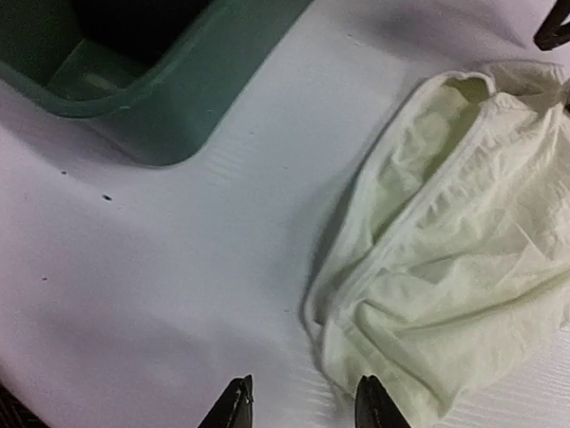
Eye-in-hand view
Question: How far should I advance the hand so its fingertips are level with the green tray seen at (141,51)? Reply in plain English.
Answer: In the pointing direction, the distance still to close between the jaws and the green tray seen at (141,51) is 118 millimetres.

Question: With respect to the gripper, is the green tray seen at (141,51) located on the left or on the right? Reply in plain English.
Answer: Aligning the TCP with the green tray seen at (141,51) requires a shift to the left.

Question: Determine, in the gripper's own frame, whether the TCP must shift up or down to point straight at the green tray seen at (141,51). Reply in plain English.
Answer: To aim directly at the green tray seen at (141,51), the end effector must shift, in its own frame, up.

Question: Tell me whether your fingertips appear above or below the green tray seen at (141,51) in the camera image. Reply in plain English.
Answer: In the camera image, the fingertips are below the green tray seen at (141,51).

